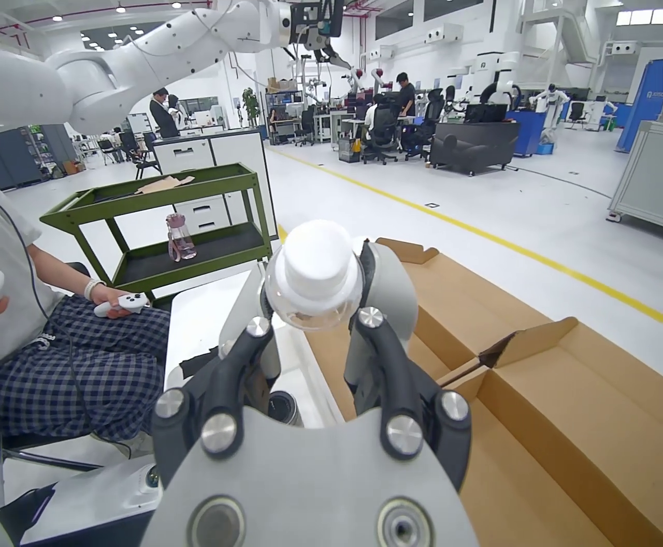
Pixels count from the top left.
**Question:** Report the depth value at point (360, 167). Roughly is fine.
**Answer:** 4.41m

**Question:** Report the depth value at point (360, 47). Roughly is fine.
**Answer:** 6.53m

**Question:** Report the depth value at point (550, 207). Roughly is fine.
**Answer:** 2.41m

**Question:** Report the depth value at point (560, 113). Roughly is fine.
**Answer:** 5.12m

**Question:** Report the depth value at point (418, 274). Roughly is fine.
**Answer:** 0.58m

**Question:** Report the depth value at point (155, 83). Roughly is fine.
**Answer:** 0.45m

